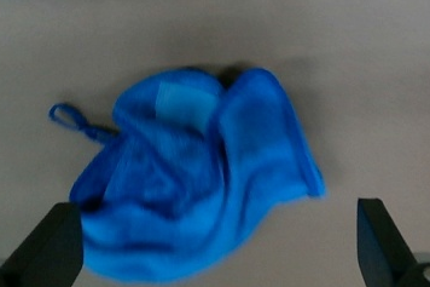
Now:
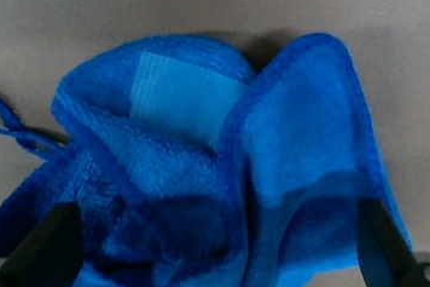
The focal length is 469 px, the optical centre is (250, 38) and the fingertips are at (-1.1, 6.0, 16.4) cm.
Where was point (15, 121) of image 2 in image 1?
[83, 122]
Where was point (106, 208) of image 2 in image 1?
[143, 171]
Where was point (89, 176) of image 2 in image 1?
[133, 152]
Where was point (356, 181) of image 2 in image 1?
[289, 149]
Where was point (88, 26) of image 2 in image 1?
[125, 64]
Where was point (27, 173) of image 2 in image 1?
[94, 153]
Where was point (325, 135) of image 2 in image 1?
[268, 123]
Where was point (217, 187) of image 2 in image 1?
[206, 156]
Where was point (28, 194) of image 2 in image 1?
[97, 166]
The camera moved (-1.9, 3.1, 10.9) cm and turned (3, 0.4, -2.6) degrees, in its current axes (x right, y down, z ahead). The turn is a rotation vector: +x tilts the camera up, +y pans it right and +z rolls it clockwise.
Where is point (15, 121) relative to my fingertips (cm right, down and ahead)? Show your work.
Same point in image 1: (83, 122)
Lens distortion: small
With the camera's turn undone = (83, 122) rotated by (-3, -0.4, 2.6) degrees = (73, 140)
Parallax in x = 73 - 15 = 58 px
Pixels from centre = 73 - 250 = -177 px
Depth = (focal length * move right - pixels from centre * move ahead) / parallax = (469 * (-1.9) - (-177) * 10.9) / 58 = (-891.1 - (-1929.3)) / 58 = 1038.2 / 58 = 17.9 cm
Right of the camera = (x - centre x) * depth / focal length = (15 - 250) * 17.9 / 469 = -9.0 cm
Down from the camera = (y - centre y) * depth / focal length = (121 - 38) * 17.9 / 469 = 3.2 cm
From the fingertips = (right, down, depth) - fingertips = (-9.0, 3.2, 17.9) - (-1.1, 6.0, 16.4) = (-7.9, -2.8, 1.5) cm
Between the fingers? no
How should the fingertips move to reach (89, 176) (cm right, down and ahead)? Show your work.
Same point in image 1: (133, 152)
Lens distortion: small
With the camera's turn undone = (133, 152) rotated by (-3, -0.4, 2.6) degrees = (122, 173)
Parallax in x = 122 - 89 = 33 px
Pixels from centre = 122 - 250 = -128 px
Depth = (focal length * move right - pixels from centre * move ahead) / parallax = (469 * (-1.9) - (-128) * 10.9) / 33 = (-891.1 - (-1395.2)) / 33 = 504.1 / 33 = 15.3 cm
Right of the camera = (x - centre x) * depth / focal length = (89 - 250) * 15.3 / 469 = -5.3 cm
Down from the camera = (y - centre y) * depth / focal length = (176 - 38) * 15.3 / 469 = 4.5 cm
From the fingertips = (right, down, depth) - fingertips = (-5.3, 4.5, 15.3) - (-1.1, 6.0, 16.4) = (-4.2, -1.5, -1.1) cm
Between the fingers? maybe
